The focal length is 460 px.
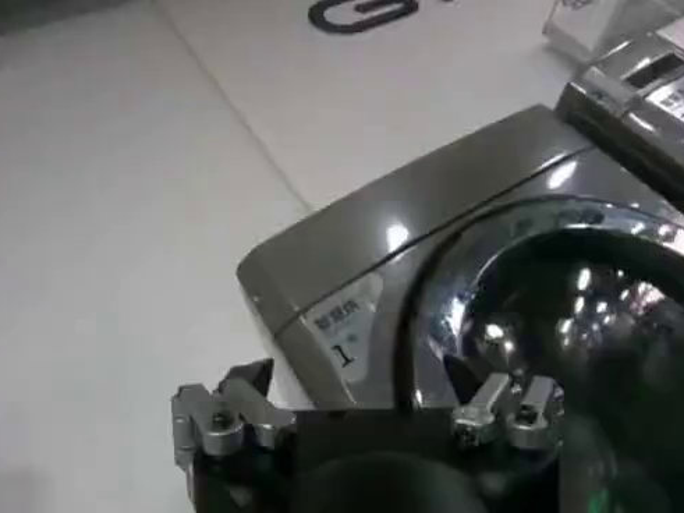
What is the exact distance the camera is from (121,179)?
6.336 ft

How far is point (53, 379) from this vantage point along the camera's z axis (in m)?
1.467

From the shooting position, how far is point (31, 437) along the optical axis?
1372mm

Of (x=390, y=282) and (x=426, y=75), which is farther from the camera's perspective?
(x=426, y=75)

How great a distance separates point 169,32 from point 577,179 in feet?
8.016

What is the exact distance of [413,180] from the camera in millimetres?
759

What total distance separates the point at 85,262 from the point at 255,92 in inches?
43.48

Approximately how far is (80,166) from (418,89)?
1.573 metres

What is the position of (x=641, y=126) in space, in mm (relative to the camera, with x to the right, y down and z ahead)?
(556, -241, 848)

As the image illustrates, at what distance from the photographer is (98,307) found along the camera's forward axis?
160.5cm

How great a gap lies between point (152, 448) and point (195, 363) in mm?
276

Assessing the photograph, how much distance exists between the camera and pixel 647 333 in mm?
651

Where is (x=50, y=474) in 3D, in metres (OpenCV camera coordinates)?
(-0.843, 0.631, 1.314)

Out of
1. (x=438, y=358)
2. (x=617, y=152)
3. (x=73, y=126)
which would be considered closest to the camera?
(x=438, y=358)

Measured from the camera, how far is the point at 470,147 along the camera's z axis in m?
0.805

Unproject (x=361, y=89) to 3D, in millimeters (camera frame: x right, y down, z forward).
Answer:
(95, -803, 2227)

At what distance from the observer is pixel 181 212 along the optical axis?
183.3 cm

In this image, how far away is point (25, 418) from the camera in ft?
4.594

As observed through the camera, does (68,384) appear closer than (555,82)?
Yes

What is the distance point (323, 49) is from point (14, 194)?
1.589 meters

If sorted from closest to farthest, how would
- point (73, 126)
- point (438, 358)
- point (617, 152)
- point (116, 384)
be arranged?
point (438, 358) < point (617, 152) < point (116, 384) < point (73, 126)

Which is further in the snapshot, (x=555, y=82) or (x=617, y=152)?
(x=555, y=82)

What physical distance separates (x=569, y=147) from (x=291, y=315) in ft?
1.860
